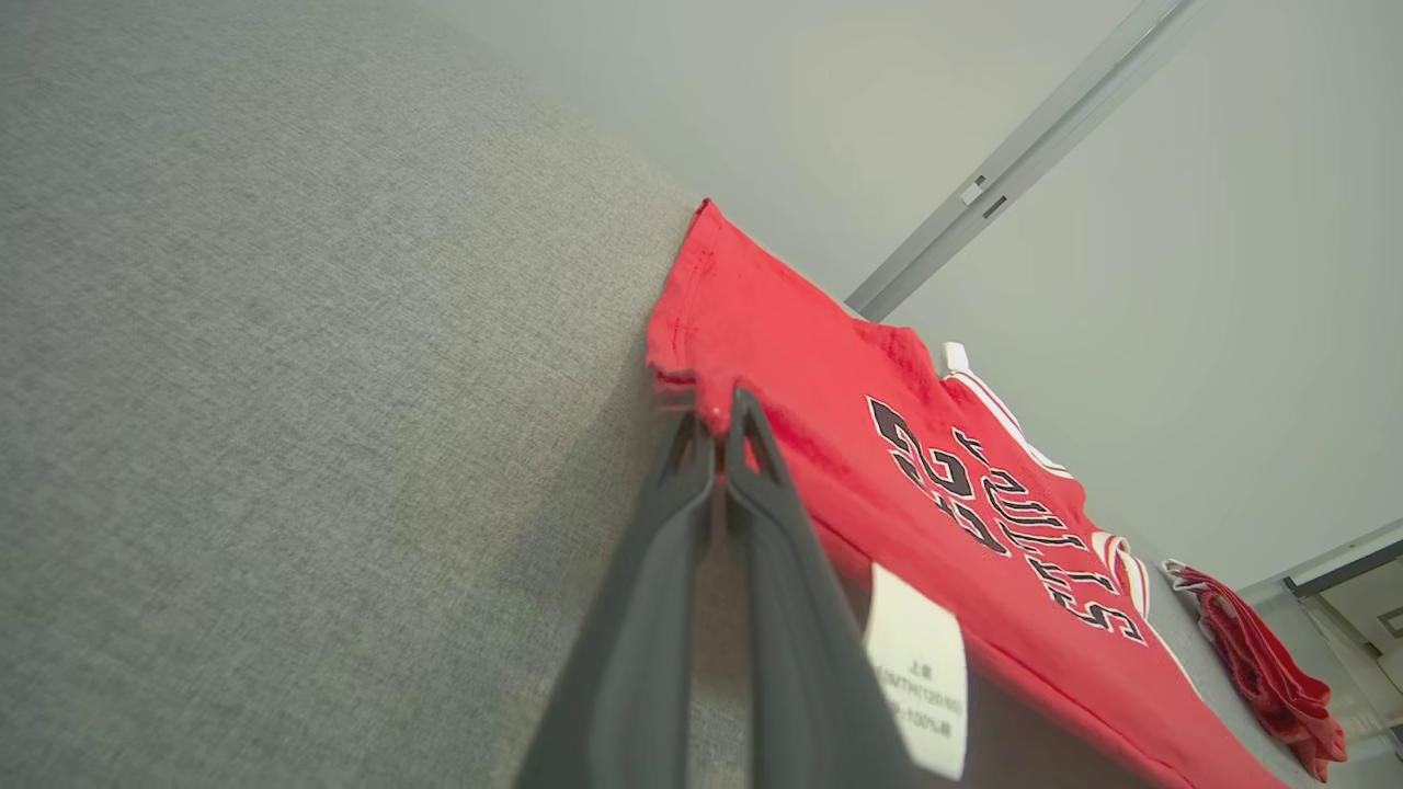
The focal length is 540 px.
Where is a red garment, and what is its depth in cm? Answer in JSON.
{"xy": [1288, 697], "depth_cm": 37.9}
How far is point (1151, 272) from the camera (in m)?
0.689
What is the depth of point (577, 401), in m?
0.194
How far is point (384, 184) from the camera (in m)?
0.207
